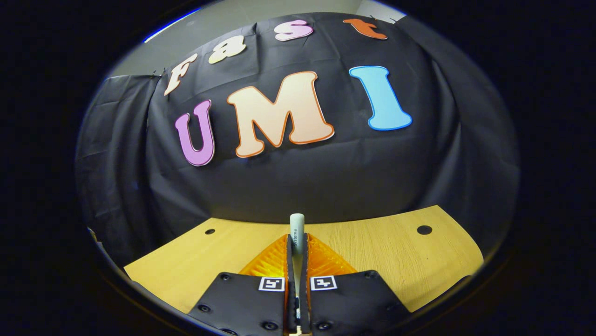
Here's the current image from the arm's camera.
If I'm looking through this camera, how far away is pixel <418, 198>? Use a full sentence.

Pixel <418, 198> is at a depth of 0.433 m.

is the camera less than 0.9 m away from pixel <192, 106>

Yes.

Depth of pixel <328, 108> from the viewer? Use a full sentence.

The distance between the lens and pixel <328, 108> is 0.451 m.

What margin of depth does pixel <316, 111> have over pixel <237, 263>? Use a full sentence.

The additional distance from the camera to pixel <316, 111>, beyond pixel <237, 263>, is 0.108 m.

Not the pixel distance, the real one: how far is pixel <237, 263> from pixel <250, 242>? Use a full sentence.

In the real scene, pixel <237, 263> and pixel <250, 242> are separated by 0.120 m, point to point.

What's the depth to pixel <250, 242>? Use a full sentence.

Judging by eye, pixel <250, 242> is 0.463 m from the camera.

